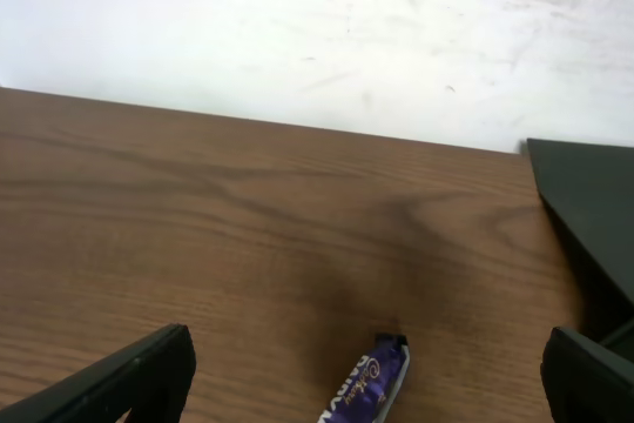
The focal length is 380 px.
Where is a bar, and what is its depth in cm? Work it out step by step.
Location: (369, 382)
Edges: (351, 373), (392, 401)
Size in pixels = √((392 − 351)² + (401 − 373)²) = 50 px
True size ≈ 3.2 cm
Depth = focal length × true size ÷ size in pixels = 380 × 3.2 ÷ 50 = 24.3 cm
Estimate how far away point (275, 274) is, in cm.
32.1
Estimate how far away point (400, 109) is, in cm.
43.4
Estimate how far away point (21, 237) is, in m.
0.334
